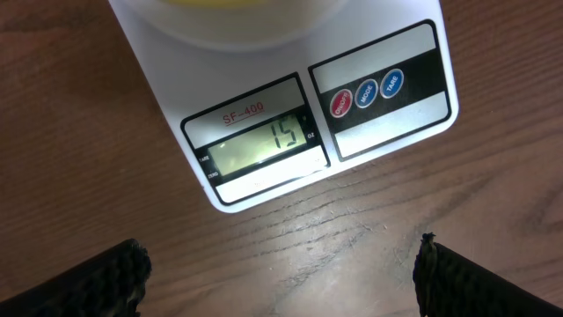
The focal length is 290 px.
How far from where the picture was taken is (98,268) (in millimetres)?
74

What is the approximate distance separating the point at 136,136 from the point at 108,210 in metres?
0.054

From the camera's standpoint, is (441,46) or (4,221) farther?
(4,221)

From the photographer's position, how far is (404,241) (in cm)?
19.3

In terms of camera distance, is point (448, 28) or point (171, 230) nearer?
point (448, 28)

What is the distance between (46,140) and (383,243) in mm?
224

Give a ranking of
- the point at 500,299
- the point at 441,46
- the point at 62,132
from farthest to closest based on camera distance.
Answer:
the point at 62,132 → the point at 441,46 → the point at 500,299

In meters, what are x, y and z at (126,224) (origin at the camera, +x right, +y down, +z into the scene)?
(-0.103, 0.043, 0.185)

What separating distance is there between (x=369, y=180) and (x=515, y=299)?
0.124 metres

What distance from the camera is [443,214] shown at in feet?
0.621

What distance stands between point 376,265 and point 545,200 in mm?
121

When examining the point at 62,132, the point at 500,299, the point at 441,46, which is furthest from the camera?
the point at 62,132

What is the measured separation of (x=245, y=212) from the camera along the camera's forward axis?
18.6 centimetres

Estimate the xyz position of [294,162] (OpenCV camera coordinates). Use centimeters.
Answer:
(0.6, 0.2, 16.2)

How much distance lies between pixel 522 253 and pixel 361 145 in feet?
0.481

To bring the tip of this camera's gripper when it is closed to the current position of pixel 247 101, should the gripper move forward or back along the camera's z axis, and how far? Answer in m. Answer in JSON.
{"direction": "forward", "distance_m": 0.054}

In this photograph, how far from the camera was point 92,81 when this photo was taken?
166 mm

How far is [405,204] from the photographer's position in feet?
0.614

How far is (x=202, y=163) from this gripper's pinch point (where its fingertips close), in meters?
0.083

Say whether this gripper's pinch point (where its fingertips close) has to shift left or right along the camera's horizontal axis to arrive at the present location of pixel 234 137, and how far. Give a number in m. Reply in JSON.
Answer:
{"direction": "left", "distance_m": 0.026}

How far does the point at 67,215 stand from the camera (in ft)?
0.598

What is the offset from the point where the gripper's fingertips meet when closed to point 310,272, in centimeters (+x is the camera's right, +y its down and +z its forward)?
(1.9, 4.4, 10.1)

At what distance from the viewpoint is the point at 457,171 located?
0.183 metres

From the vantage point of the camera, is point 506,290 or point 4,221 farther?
point 4,221

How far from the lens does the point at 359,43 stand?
14.4 cm

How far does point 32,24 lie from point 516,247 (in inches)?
13.15

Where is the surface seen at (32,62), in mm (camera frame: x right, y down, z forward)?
(-145, -56, 163)
